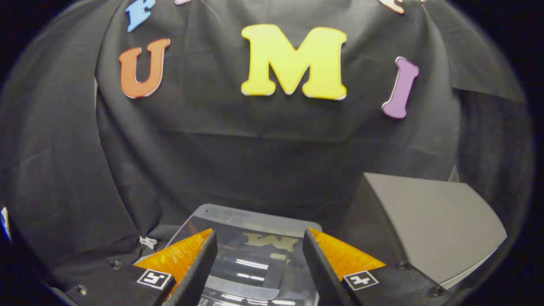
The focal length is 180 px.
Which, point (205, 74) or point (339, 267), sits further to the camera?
point (205, 74)

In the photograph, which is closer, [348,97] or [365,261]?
[365,261]

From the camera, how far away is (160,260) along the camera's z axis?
0.079 meters

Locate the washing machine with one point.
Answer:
(251, 273)

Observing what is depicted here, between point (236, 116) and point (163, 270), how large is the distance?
636mm

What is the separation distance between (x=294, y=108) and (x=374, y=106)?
1.022 ft

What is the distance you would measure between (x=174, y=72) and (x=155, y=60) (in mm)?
141

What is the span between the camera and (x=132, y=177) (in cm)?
80.2

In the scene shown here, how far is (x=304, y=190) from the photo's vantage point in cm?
75.2

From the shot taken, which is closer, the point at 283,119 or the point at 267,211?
the point at 283,119

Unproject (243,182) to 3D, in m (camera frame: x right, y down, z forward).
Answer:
(-0.120, 0.141, 0.763)

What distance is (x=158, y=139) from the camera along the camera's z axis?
71.9 centimetres

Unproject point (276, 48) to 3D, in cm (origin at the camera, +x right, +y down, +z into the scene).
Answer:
(2.0, -42.3, 54.7)

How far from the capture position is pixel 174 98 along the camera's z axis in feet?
2.120

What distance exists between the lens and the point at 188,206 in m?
0.852

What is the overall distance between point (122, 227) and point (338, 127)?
1343 mm

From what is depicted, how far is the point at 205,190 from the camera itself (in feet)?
2.620

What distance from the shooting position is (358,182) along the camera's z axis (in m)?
0.716
